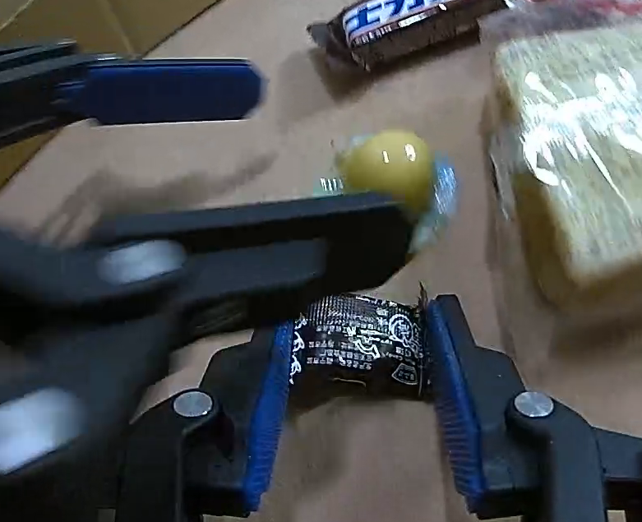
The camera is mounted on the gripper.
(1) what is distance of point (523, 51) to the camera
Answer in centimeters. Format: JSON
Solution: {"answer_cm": 11.5}
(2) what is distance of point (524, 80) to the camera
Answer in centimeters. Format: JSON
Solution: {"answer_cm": 11.0}
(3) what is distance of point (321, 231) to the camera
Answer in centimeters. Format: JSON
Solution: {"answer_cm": 7.9}
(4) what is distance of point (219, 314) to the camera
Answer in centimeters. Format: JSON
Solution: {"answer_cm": 6.8}
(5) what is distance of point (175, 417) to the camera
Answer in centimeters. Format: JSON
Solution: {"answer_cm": 7.8}
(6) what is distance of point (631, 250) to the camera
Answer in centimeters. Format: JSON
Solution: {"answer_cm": 8.8}
